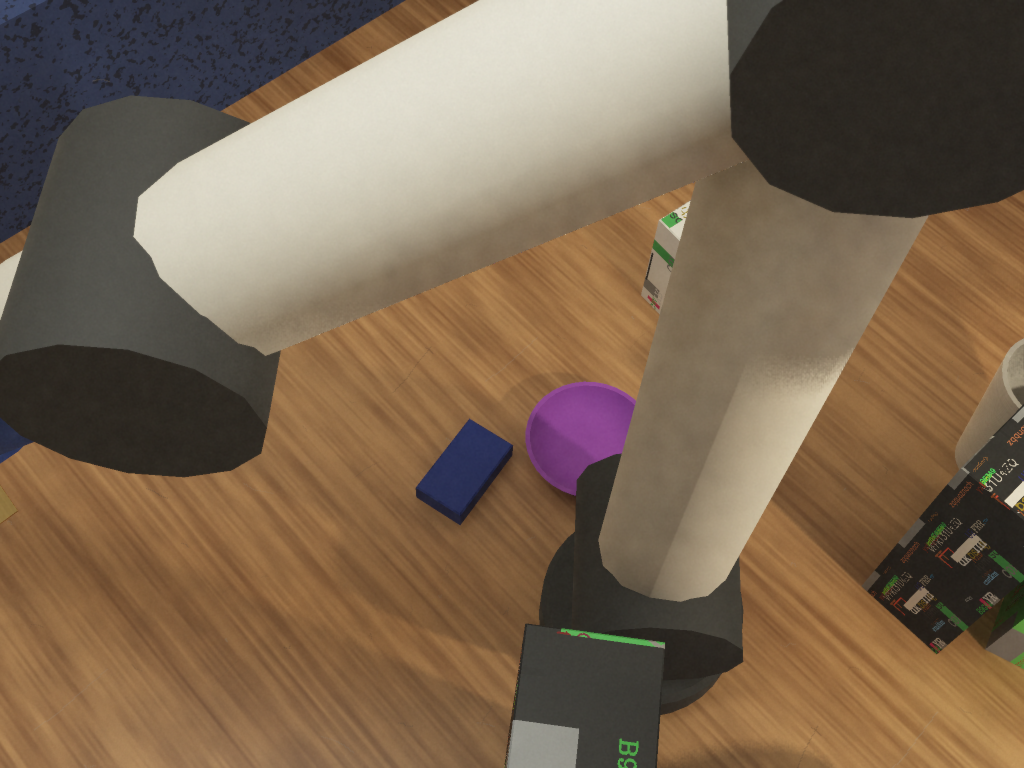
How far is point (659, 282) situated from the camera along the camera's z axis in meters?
0.825

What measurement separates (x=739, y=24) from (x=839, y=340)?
15.4cm

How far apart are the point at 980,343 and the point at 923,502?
0.455ft

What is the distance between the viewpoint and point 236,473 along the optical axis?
0.777 metres

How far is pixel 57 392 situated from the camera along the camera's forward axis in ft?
1.258

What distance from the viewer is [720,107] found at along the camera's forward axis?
0.293 meters

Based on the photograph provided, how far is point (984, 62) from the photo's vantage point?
0.258m

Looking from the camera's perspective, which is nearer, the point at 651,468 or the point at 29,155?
the point at 651,468

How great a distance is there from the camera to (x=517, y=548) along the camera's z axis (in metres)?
0.759

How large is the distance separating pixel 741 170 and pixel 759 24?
0.287 feet

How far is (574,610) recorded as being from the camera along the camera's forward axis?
0.641 m

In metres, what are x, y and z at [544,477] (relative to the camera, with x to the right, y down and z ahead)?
(0.021, 0.059, 0.762)

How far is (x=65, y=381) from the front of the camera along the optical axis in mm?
377

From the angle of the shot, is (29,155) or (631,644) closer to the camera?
(631,644)

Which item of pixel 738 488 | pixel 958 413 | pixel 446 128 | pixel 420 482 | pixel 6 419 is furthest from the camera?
pixel 958 413

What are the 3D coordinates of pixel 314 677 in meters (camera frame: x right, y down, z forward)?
(-0.118, 0.175, 0.714)

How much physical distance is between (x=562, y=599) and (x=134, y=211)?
40.2 centimetres
